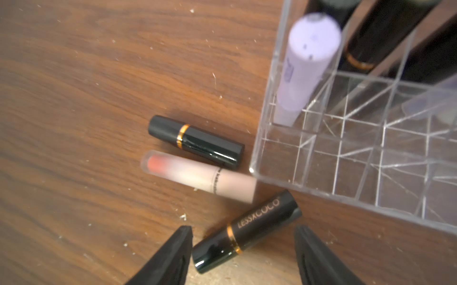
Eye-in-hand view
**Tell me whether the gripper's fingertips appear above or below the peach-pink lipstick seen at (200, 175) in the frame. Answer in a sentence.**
The gripper's fingertips appear below the peach-pink lipstick seen at (200, 175) in the frame.

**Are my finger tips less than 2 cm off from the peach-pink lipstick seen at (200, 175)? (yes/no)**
No.

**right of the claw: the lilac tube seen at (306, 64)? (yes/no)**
Yes.

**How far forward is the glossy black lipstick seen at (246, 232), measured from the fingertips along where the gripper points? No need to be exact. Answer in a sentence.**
Looking down the gripper's axis, the fingertips are behind the glossy black lipstick seen at (246, 232) by 1 cm.

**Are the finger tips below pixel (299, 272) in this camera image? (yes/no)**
No.

